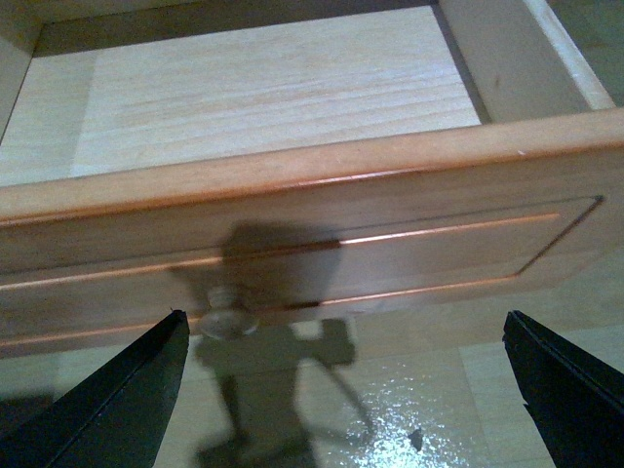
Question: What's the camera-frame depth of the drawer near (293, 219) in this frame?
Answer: 4.7 in

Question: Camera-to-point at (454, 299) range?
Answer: 8.4 in

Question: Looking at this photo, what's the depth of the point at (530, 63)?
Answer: 7.2 in

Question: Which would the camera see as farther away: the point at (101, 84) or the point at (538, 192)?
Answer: The point at (101, 84)

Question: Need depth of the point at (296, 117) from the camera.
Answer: 10.2 in

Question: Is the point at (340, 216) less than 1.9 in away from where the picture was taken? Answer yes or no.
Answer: No

